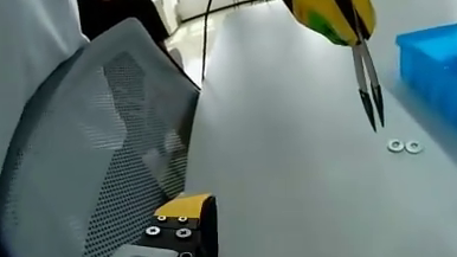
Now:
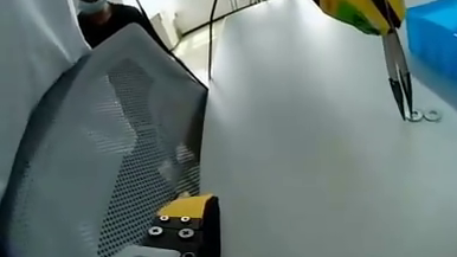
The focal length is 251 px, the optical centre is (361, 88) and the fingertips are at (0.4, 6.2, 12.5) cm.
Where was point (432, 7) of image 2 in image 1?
[428, 35]
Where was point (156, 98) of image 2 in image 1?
[149, 92]
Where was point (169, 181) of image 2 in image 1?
[158, 179]
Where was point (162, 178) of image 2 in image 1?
[151, 175]
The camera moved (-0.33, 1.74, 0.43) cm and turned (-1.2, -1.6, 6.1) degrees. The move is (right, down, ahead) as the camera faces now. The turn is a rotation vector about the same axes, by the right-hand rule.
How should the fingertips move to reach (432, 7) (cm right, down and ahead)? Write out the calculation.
In image 1: (428, 35)
Lens distortion: too large to triangulate
Depth by eye ≈ 29.8 cm
Right of the camera ≈ 9.0 cm
Down from the camera ≈ -10.2 cm
From the fingertips = (right, down, depth) − fingertips = (9.0, -10.2, 29.8) − (0.4, 6.2, 12.5) = (8.6, -16.4, 17.3) cm
Between the fingers? no
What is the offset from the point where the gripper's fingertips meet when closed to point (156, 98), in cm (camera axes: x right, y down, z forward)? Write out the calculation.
In image 1: (149, 92)
Lens distortion: too large to triangulate
Depth by eye ≈ 22.3 cm
Right of the camera ≈ -24.2 cm
Down from the camera ≈ 1.3 cm
From the fingertips = (right, down, depth) − fingertips = (-24.2, 1.3, 22.3) − (0.4, 6.2, 12.5) = (-24.6, -4.9, 9.8) cm
Between the fingers? no
